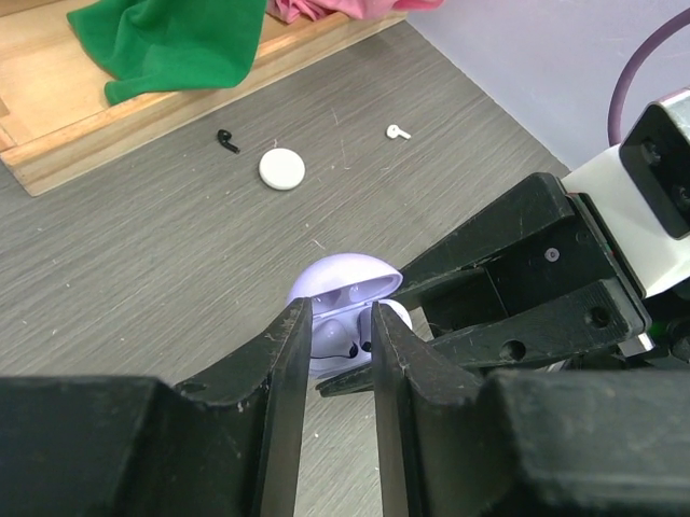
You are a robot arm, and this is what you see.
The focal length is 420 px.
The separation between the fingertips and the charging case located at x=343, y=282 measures 9 mm.
